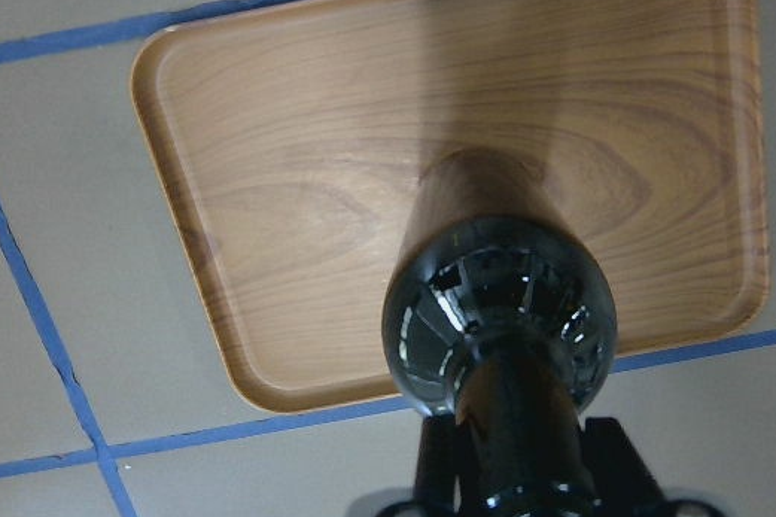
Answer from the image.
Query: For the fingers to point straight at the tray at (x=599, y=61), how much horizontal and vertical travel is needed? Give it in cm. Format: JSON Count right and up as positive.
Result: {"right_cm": 5.4, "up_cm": 11.3}
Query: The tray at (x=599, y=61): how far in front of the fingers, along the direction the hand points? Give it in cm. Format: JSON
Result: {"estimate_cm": 20.3}
